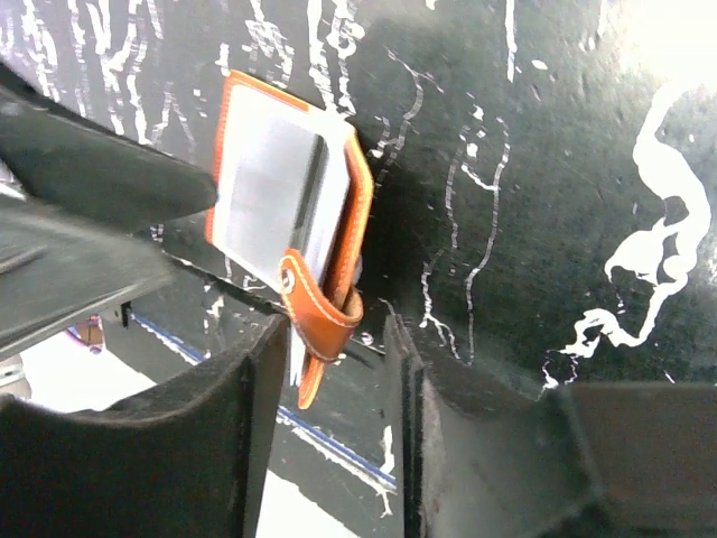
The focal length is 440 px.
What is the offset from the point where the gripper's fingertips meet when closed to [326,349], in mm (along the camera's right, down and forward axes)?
(-4, 11, 10)

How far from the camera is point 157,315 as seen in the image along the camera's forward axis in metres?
0.362

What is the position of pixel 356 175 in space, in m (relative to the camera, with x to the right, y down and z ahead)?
(-0.001, -0.041, 0.183)

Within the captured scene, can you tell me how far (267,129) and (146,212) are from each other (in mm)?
71

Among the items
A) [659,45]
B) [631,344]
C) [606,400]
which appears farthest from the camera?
[631,344]

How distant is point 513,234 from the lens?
0.168m

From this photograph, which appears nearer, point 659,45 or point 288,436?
point 659,45

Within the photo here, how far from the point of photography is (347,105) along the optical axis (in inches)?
7.83

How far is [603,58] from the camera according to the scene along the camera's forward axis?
0.452 feet

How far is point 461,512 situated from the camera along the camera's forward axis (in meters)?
0.069

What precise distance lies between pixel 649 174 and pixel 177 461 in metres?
0.152

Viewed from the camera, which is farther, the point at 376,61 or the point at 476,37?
the point at 376,61

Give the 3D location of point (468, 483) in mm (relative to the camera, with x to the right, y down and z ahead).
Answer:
(15, 29, 61)

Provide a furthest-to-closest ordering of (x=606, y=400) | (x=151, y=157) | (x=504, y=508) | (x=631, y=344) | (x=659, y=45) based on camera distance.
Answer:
(x=151, y=157) → (x=631, y=344) → (x=659, y=45) → (x=504, y=508) → (x=606, y=400)

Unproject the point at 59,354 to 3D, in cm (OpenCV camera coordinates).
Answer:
(-37.1, 10.1, 54.0)

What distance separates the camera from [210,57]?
246 millimetres

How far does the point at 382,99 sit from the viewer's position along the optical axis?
18.8 cm

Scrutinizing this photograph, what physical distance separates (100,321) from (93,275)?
358mm

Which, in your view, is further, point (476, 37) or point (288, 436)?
point (288, 436)

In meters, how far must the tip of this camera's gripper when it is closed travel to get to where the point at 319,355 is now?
0.020

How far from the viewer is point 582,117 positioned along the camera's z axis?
145 mm

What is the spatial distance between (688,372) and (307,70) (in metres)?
0.196

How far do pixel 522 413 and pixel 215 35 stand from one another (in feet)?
0.856

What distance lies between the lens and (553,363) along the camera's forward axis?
171 millimetres

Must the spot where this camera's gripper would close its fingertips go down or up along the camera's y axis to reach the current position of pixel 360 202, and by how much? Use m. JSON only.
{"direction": "up", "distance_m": 0.045}

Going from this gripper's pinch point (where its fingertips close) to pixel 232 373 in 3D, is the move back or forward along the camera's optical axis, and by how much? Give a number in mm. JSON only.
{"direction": "back", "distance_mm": 59}

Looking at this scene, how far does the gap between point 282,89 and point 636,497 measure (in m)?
0.225
